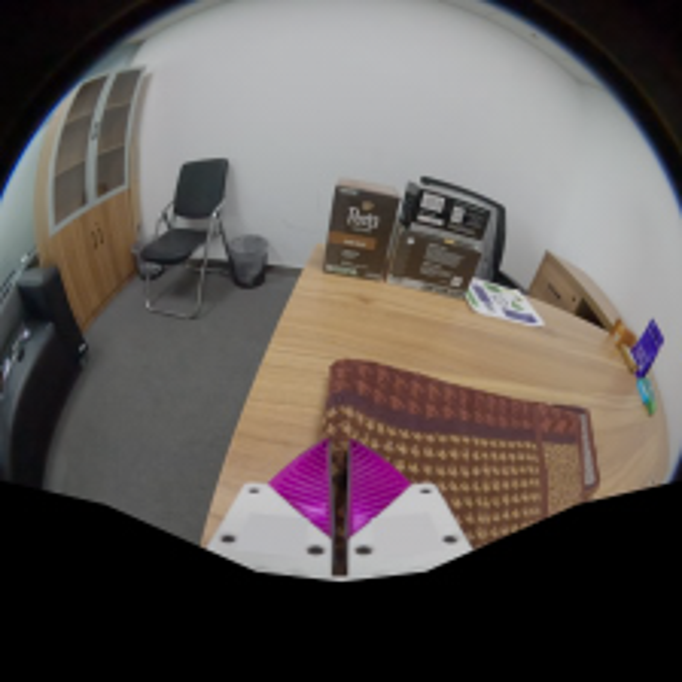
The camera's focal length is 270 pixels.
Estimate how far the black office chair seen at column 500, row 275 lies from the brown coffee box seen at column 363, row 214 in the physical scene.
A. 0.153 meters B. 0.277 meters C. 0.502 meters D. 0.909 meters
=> D.
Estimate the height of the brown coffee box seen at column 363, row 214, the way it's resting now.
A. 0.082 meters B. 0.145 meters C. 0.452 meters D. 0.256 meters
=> B.
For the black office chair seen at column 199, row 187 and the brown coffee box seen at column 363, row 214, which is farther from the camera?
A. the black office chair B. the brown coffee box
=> A.
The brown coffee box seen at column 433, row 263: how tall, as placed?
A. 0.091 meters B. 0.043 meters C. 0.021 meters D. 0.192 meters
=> A.
